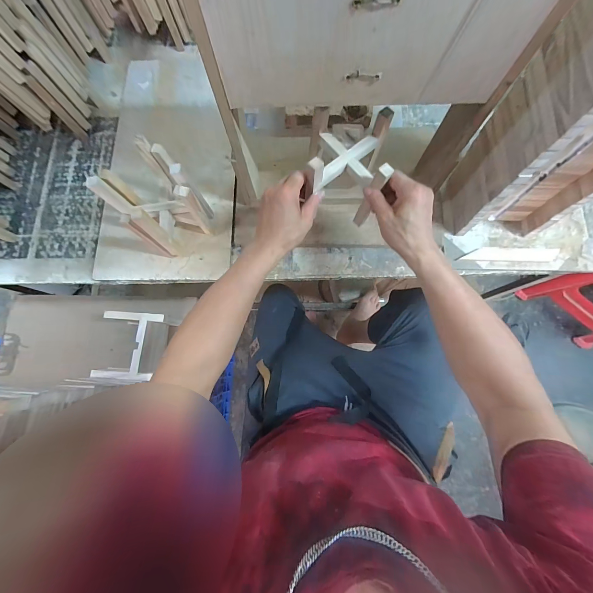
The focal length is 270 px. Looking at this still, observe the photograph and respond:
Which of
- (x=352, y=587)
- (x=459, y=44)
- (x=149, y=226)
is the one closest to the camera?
(x=352, y=587)

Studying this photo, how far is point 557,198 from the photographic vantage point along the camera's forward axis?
20.09 inches

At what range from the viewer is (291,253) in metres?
0.604

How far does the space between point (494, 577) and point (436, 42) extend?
18.62 inches

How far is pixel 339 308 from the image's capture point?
1089mm

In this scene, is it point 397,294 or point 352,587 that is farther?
point 397,294

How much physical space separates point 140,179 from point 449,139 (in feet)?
2.254

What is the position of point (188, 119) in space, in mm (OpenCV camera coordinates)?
(-295, -481, 729)

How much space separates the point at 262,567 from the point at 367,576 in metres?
0.064

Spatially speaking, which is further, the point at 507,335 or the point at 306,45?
the point at 507,335

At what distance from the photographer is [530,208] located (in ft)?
1.853

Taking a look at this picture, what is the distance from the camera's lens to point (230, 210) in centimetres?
61.7

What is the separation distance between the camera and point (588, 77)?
0.303 metres

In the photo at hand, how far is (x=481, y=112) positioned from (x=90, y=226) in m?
0.795

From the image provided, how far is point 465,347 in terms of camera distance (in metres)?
0.366

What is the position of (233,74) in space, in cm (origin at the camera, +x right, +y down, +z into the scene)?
(-7.8, -27.3, 33.1)

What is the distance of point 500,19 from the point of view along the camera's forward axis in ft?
0.901

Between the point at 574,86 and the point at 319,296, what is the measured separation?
0.990 metres

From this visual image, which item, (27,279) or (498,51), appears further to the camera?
(27,279)

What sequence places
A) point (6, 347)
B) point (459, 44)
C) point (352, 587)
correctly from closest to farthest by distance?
point (352, 587), point (459, 44), point (6, 347)

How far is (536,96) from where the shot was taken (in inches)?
14.86

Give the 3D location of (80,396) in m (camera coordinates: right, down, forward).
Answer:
(-0.368, 0.171, 0.459)

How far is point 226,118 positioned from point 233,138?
0.040m
